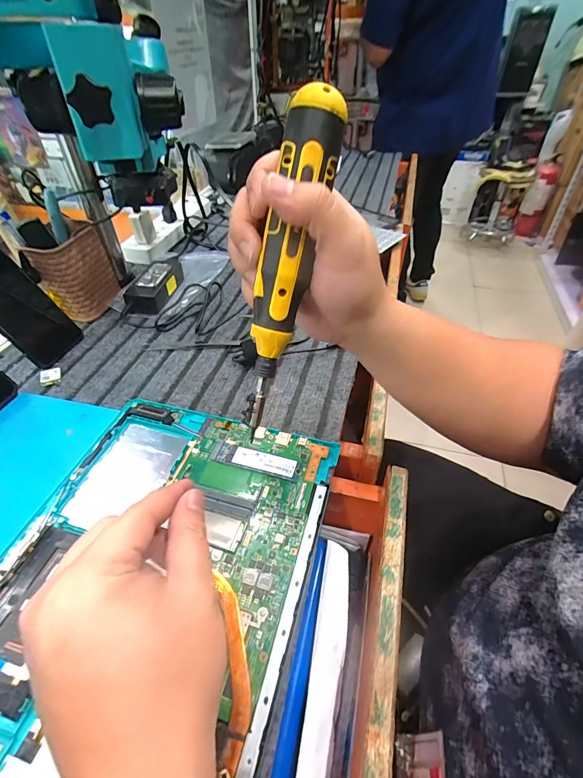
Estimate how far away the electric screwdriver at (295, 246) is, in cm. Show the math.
Edges: (324, 83), (252, 439)
Physical size parallel to the image plane ≈ 24.2 cm
Size in the image = √((324 - 252)² + (439 - 83)²) = 363 px
Focal length ≈ 370 px
Depth = focal length · physical size / size in the image = 370 · 24.2 / 363 = 24.7 cm
